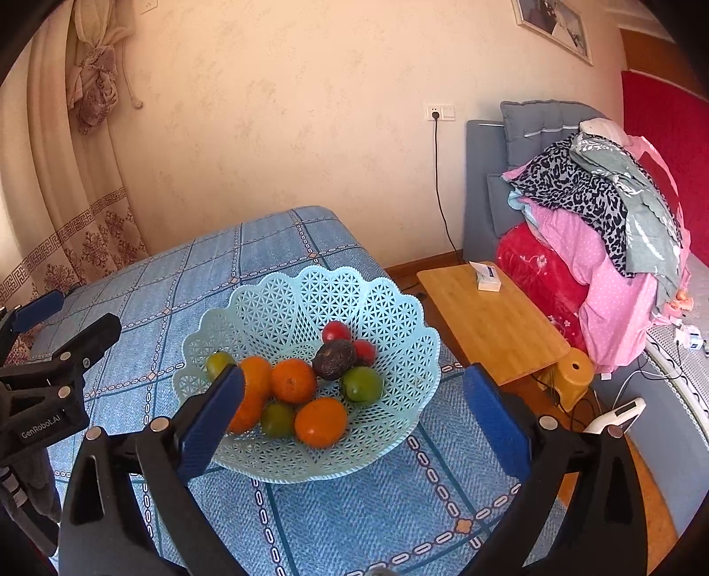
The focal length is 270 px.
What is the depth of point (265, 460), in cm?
15.3
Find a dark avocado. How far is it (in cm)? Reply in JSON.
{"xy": [336, 356], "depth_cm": 21.1}
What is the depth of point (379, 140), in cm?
113.1
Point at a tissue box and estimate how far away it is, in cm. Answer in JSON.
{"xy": [488, 278], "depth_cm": 95.8}
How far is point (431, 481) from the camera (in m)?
0.15
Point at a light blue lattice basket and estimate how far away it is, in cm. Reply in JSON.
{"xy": [277, 318], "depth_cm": 28.3}
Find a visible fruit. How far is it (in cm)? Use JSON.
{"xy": [321, 421], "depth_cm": 17.3}
